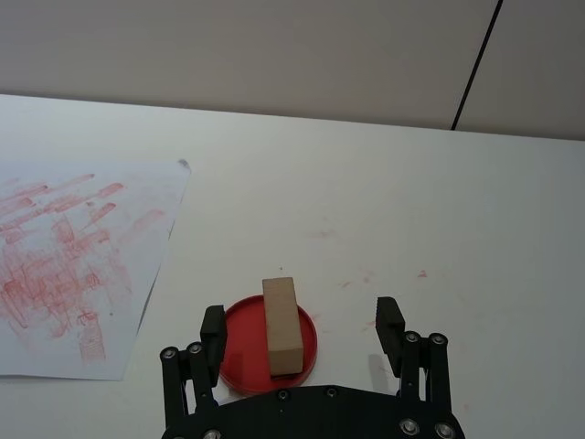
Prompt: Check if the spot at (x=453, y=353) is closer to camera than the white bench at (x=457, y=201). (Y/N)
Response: Y

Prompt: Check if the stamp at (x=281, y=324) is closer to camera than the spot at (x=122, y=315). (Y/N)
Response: Y

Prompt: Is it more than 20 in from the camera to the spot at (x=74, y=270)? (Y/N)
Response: N

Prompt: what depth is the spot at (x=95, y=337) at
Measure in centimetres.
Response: 23

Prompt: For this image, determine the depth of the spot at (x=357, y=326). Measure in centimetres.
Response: 25

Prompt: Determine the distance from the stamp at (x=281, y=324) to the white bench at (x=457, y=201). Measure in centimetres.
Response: 23

